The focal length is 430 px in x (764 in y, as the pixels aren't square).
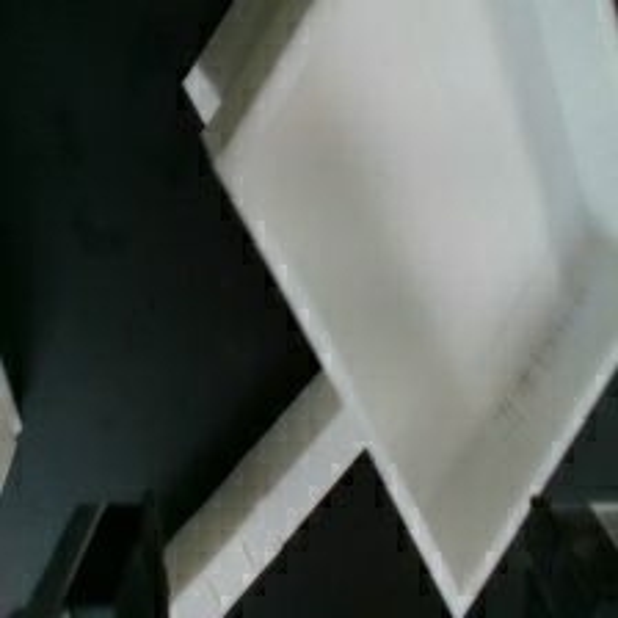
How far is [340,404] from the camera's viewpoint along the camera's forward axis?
0.749ft

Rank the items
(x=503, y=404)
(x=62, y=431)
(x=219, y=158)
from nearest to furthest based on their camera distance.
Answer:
(x=219, y=158) < (x=503, y=404) < (x=62, y=431)

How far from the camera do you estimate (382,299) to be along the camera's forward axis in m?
0.141

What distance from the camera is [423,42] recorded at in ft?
0.425

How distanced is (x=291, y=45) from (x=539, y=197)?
102 mm

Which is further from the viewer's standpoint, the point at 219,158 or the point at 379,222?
the point at 379,222

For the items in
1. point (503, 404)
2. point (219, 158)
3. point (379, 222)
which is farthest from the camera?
point (503, 404)

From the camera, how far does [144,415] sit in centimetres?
22.5

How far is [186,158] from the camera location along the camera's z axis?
208mm

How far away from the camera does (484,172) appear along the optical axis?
0.144 meters

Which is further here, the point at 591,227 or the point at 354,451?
the point at 354,451

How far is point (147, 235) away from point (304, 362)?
0.301 ft

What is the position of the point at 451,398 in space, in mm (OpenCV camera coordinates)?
(49, 19, 156)

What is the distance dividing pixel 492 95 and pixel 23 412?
21.6 centimetres

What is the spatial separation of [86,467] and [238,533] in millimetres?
79

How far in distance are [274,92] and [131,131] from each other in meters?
0.128

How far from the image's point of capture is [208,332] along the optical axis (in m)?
0.227

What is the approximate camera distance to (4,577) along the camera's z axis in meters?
0.218

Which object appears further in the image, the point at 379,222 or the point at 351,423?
the point at 351,423

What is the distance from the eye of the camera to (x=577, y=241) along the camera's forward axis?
0.524 ft

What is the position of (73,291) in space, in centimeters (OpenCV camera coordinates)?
(-11.2, -0.3, 20.3)

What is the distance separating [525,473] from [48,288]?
0.202 meters

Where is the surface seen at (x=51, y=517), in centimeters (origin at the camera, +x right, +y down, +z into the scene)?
(-13.2, 6.0, 21.9)
